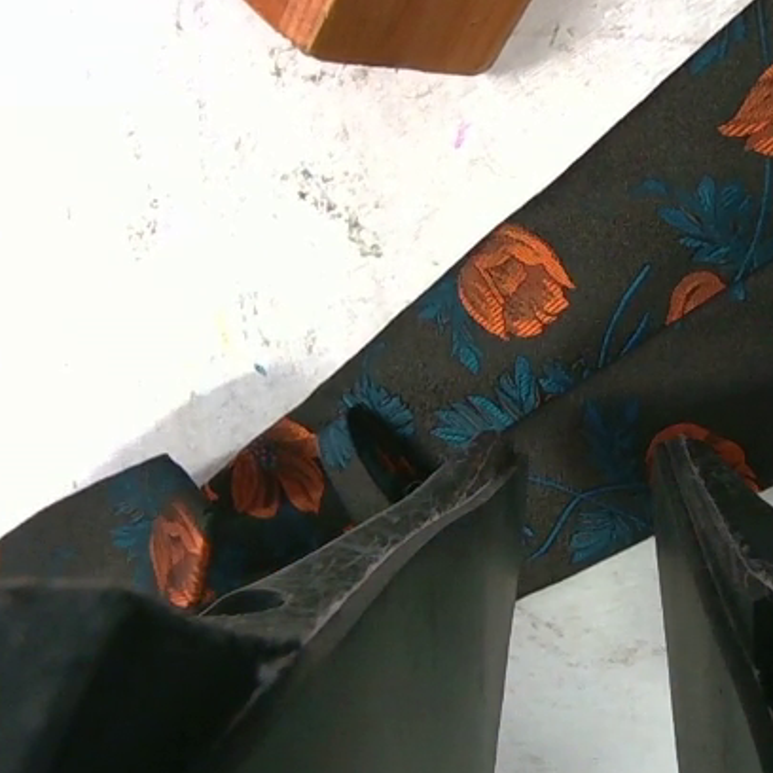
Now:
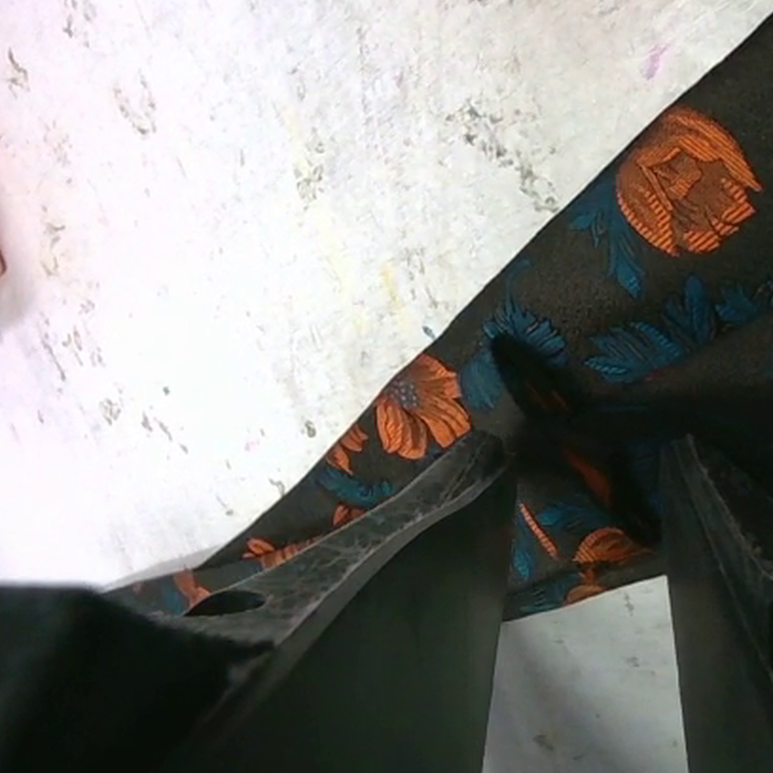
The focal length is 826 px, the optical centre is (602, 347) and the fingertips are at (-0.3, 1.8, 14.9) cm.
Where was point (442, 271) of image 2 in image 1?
[274, 314]
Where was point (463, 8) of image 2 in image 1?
[298, 86]
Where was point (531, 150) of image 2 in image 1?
[358, 205]
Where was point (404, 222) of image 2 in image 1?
[237, 269]
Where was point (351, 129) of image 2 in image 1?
[188, 187]
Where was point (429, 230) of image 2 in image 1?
[261, 275]
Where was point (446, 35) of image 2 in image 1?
[282, 107]
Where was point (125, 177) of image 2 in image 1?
out of view
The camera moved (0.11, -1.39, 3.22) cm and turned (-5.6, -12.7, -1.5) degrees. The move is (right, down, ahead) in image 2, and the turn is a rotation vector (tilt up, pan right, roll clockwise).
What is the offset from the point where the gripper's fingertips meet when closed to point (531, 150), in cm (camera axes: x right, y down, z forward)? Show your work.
In image 1: (358, 205)
Lens distortion: small
Without the rotation = (358, 205) rotated by (5.6, 12.7, 1.5) degrees = (549, 123)
Parallax in y = 123 − 150 = -27 px
Pixels from centre = 123 − 347 = -224 px
Depth = (focal length × move down − pixels from centre × move ahead) / parallax = (826 × (-1.39) − (-224) × 3.22) / (-27) = (-1148.14 − (-721.28)) / (-27) = -426.86 / (-27) = 15.8 cm
Right of the camera = (x − centre x) × depth / focal length = (531 − 602) × 15.8 / 826 = -1.4 cm
Down from the camera = (y − centre y) × depth / focal length = (150 − 347) × 15.8 / 826 = -3.8 cm
Offset = (right, down, depth) − fingertips = (-1.4, -3.8, 15.8) − (-0.3, 1.8, 14.9) = (-1.1, -5.6, 0.9) cm
Would the fingertips close on that exact spot? no
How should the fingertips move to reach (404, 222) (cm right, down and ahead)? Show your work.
In image 1: (237, 269)
Lens distortion: small
Without the rotation = (237, 269) rotated by (5.6, 12.7, 1.5) degrees = (439, 188)
Parallax in x = 439 − 404 = 35 px
Pixels from centre = 439 − 602 = -163 px
Depth = (focal length × move right − pixels from centre × move ahead) / parallax = (826 × 0.11 − (-163) × 3.22) / 35 = (90.86 − (-524.86)) / 35 = 615.72 / 35 = 17.6 cm
Right of the camera = (x − centre x) × depth / focal length = (404 − 602) × 17.6 / 826 = -4.2 cm
Down from the camera = (y − centre y) × depth / focal length = (222 − 347) × 17.6 / 826 = -2.7 cm
Offset = (right, down, depth) − fingertips = (-4.2, -2.7, 17.6) − (-0.3, 1.8, 14.9) = (-3.9, -4.5, 2.7) cm
Would the fingertips close on that exact spot? no
